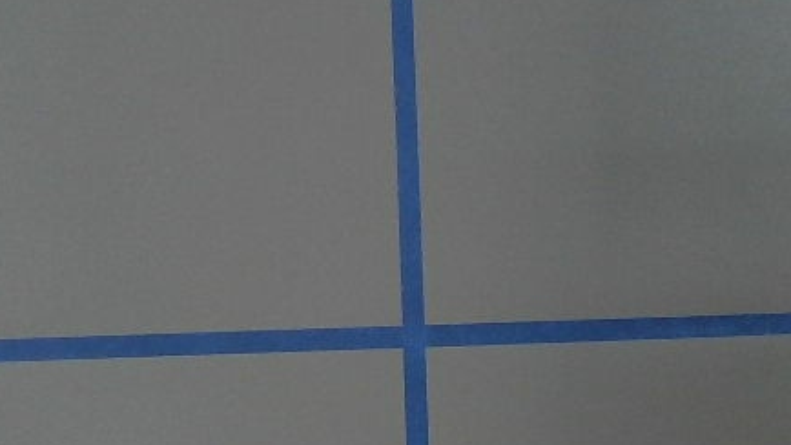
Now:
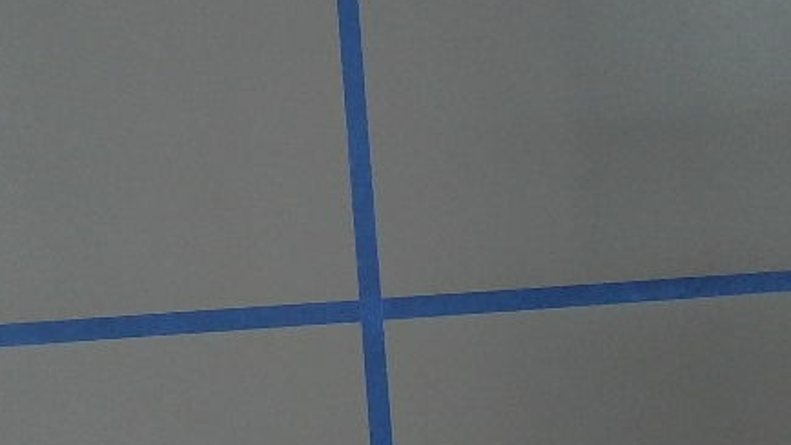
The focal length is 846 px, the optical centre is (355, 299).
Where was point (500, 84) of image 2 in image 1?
[553, 109]
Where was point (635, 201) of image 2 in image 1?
[686, 234]
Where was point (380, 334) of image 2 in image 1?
[421, 361]
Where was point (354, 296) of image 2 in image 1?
[397, 322]
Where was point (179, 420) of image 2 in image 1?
[217, 441]
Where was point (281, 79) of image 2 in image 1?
[330, 97]
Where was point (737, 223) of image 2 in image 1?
[789, 260]
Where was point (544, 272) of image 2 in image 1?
[590, 304]
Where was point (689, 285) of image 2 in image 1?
[738, 322]
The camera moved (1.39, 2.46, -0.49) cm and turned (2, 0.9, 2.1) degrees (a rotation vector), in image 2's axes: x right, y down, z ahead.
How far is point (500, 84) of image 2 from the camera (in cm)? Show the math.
In image 1: (553, 109)
Lens distortion: small
Corrected for the turn = (553, 109) rotated by (-2, -0.9, -2.1) degrees = (531, 134)
Shift in y = 134 - 84 = 50 px
Pixels from centre = 134 - 299 = -165 px
Depth = (focal length × move down - pixels from centre × move ahead) / shift = (846 × 2.46 - (-165) × (-0.49)) / 50 = (2081.16 - 80.85) / 50 = 2000.31 / 50 = 40.0 cm
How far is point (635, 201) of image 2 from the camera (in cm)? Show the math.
In image 1: (686, 234)
Lens distortion: small
Corrected for the turn = (686, 234) rotated by (-2, -0.9, -2.1) degrees = (668, 252)
Shift in y = 252 - 201 = 51 px
Pixels from centre = 252 - 299 = -47 px
Depth = (focal length × move down - pixels from centre × move ahead) / shift = (846 × 2.46 - (-47) × (-0.49)) / 51 = (2081.16 - 23.03) / 51 = 2058.13 / 51 = 40.4 cm
